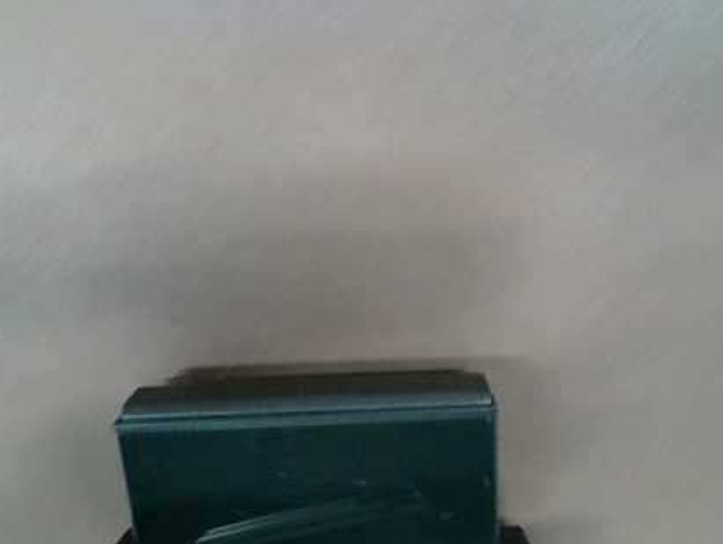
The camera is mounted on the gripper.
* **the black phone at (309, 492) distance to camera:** 121 mm
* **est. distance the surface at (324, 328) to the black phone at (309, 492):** 33 mm
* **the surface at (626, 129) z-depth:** 126 mm
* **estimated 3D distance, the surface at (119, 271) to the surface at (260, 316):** 30 mm
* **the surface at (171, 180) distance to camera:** 133 mm
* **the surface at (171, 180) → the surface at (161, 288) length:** 22 mm
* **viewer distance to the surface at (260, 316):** 138 mm
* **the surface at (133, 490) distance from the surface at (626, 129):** 113 mm
